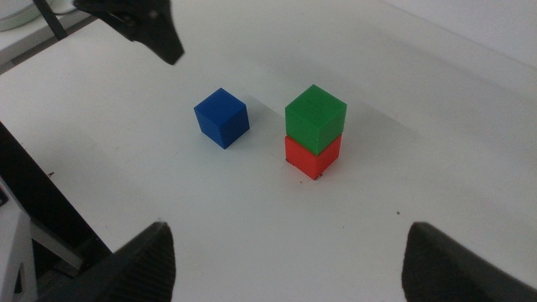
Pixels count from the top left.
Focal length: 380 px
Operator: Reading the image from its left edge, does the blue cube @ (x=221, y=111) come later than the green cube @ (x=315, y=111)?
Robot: no
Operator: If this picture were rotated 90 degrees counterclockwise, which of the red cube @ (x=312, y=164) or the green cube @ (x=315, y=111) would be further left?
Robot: the green cube
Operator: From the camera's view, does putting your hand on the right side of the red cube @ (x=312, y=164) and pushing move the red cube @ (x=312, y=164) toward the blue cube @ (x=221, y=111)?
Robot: yes
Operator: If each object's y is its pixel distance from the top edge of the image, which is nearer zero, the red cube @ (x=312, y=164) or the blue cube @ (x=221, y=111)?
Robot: the blue cube
